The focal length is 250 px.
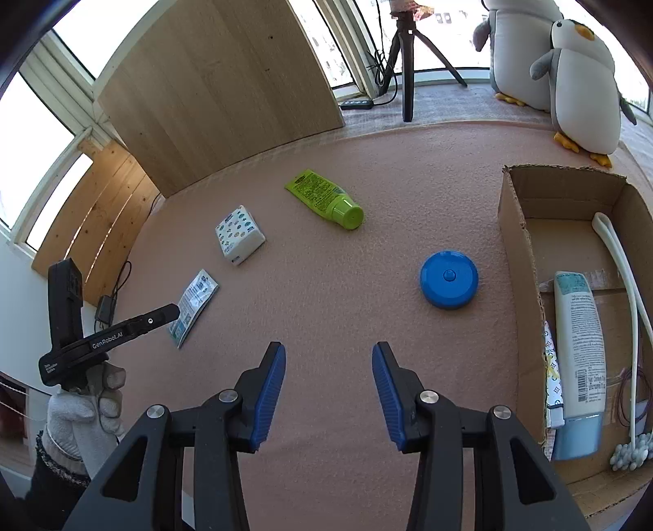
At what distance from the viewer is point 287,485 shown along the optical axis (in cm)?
16.6

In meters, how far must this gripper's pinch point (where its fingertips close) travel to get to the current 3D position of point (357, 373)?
0.077

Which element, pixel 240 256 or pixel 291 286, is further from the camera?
pixel 240 256

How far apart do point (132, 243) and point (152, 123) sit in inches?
13.65

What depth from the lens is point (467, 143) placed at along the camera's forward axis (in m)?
0.252

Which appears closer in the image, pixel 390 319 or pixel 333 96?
pixel 390 319

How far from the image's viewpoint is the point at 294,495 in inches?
6.28

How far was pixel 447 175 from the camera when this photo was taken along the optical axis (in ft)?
0.799

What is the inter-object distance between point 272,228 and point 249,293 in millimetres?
90

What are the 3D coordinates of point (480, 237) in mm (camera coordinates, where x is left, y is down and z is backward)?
(-140, -42, -199)

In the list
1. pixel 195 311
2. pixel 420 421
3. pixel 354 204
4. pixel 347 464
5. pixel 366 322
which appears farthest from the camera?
pixel 195 311

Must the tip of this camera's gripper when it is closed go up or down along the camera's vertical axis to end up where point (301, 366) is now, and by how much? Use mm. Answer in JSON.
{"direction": "down", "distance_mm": 37}

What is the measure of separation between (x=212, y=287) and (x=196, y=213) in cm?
23.5

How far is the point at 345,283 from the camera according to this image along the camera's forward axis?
0.773ft

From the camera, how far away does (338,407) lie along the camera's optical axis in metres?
0.186

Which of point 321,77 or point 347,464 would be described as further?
point 321,77

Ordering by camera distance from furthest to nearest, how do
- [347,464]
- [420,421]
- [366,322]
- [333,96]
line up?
[333,96] > [366,322] > [347,464] > [420,421]

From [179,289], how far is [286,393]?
0.258 metres

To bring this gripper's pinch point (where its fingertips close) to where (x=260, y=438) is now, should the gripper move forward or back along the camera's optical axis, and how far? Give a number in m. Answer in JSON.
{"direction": "back", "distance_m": 0.064}

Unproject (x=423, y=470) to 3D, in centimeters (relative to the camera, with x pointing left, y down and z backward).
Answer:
(-2.5, 4.8, -4.9)

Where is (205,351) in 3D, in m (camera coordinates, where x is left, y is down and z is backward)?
(0.147, 0.082, -0.269)

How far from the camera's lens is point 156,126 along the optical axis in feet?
1.301

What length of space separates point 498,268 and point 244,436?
8.51 inches

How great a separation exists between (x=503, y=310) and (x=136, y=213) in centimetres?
85.3

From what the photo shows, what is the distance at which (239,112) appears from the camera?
1.223 ft

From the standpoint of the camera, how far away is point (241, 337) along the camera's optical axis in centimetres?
25.7

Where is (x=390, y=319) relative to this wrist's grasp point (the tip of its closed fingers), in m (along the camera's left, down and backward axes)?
(-0.051, -0.007, -0.074)
